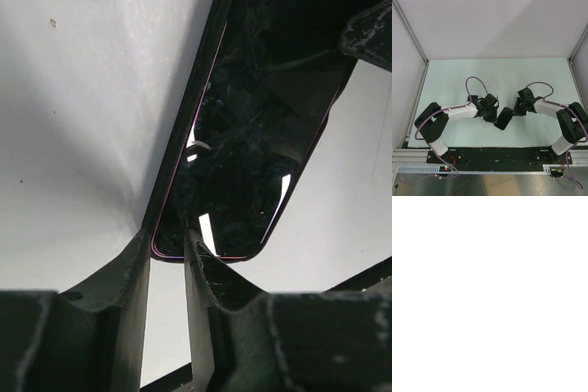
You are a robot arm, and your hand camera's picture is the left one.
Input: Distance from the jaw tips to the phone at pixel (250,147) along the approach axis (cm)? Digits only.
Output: 3.3
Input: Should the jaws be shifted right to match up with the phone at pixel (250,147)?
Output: Yes
